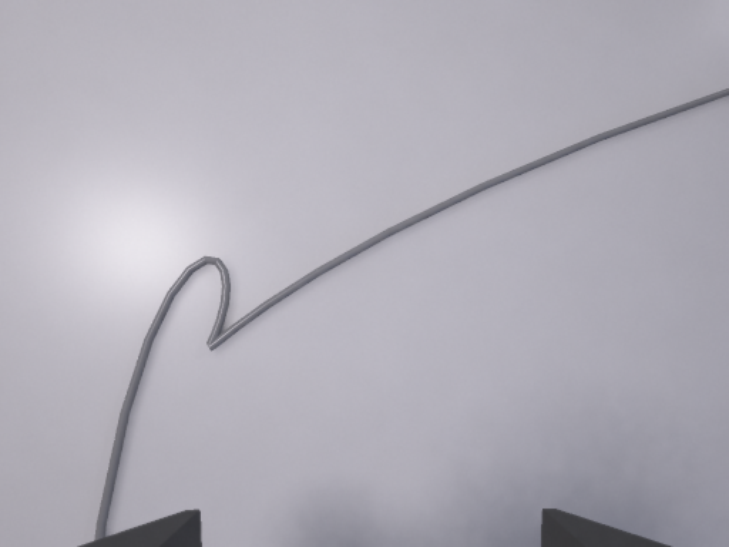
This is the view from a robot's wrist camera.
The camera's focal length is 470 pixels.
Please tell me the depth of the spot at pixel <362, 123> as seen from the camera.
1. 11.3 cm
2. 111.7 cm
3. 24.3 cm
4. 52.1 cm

3.

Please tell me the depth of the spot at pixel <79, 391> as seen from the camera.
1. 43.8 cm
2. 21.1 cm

2.

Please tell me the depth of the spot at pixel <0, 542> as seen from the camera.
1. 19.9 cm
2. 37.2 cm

1.

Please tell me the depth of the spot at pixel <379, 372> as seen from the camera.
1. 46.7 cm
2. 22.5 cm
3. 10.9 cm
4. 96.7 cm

2.

